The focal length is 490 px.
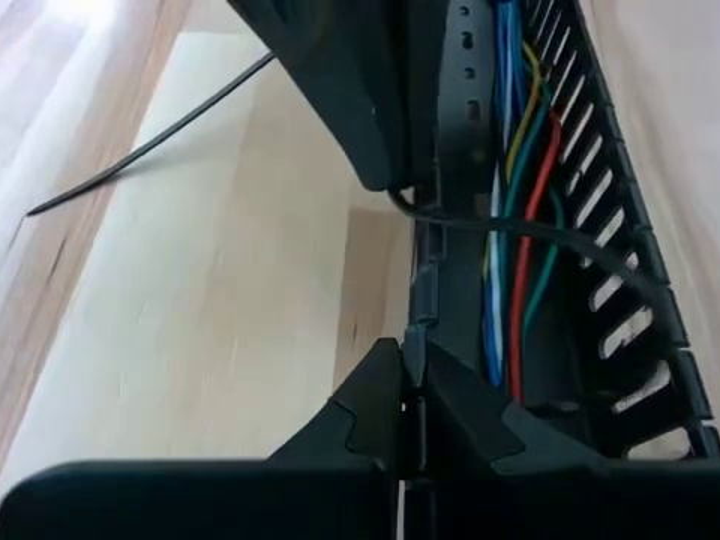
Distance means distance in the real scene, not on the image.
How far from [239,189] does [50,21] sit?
156mm

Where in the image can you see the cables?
(515, 225)

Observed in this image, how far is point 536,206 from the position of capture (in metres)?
0.18

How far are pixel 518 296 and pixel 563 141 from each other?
67mm

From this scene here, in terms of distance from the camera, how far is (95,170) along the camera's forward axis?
0.657 feet

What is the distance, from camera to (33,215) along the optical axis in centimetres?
18.8

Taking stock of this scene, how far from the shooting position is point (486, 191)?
0.18 metres

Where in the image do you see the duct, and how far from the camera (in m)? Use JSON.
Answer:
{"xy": [612, 300], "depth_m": 0.140}

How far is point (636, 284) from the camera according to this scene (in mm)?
126

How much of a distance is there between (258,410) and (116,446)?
0.04 m

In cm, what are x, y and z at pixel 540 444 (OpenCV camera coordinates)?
(2.3, 2.2, 6.0)

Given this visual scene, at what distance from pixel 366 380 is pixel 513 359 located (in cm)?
8.0

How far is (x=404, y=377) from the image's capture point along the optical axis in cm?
8.7

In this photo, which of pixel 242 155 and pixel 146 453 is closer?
pixel 146 453

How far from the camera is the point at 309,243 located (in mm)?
184

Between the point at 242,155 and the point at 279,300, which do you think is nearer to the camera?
the point at 279,300

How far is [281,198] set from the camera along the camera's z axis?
0.638 ft

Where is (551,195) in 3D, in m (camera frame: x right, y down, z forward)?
(0.071, -0.028, 0.179)

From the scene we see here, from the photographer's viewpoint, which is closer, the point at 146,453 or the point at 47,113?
the point at 146,453
